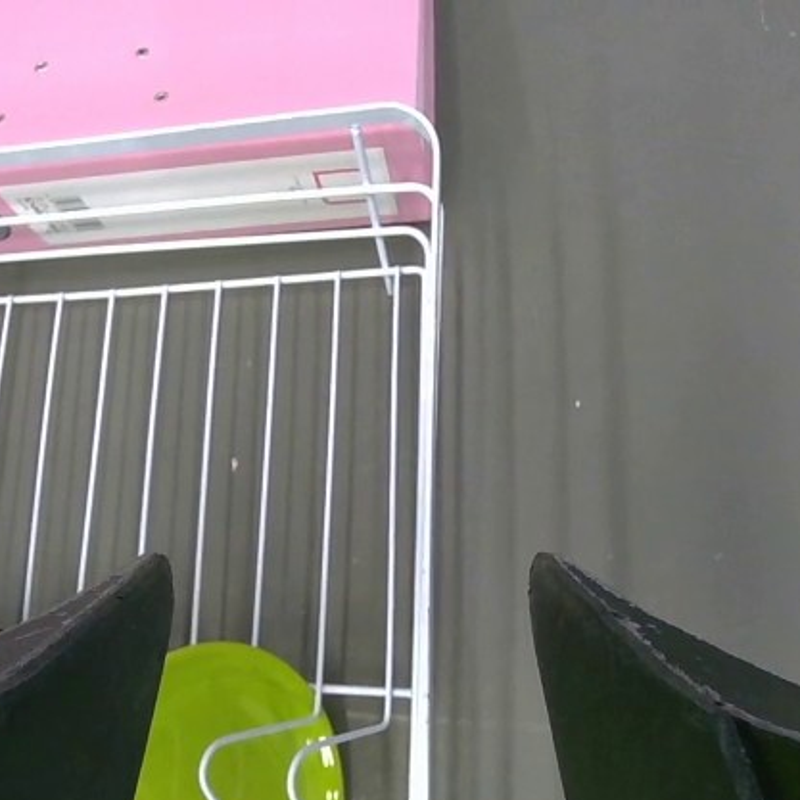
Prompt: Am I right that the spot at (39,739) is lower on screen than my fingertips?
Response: yes

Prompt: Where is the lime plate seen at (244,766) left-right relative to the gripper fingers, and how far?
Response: left by 43 mm

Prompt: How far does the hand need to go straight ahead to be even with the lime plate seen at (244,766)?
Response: 16 mm

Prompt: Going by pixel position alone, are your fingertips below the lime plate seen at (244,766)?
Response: no

